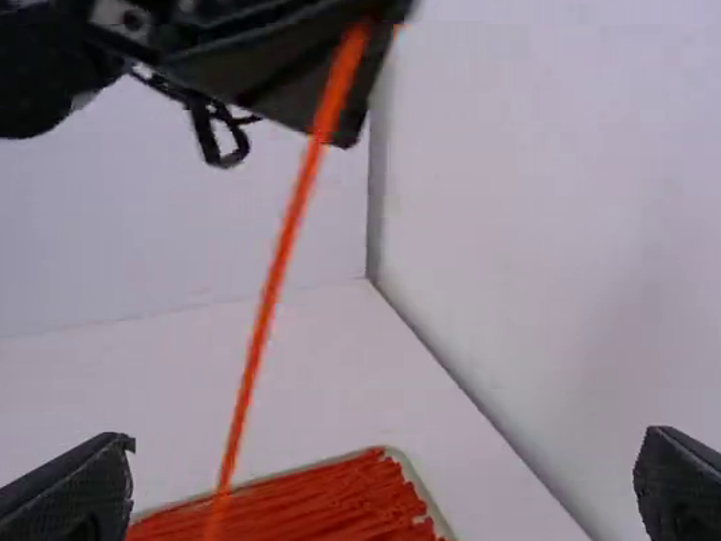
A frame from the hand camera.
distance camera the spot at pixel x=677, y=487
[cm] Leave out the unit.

8.0

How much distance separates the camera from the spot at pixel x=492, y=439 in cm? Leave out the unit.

64.7

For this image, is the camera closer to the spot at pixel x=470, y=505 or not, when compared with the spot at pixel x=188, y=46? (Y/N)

N.

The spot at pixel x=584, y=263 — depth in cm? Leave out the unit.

51.4

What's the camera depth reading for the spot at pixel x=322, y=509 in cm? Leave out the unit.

53.3

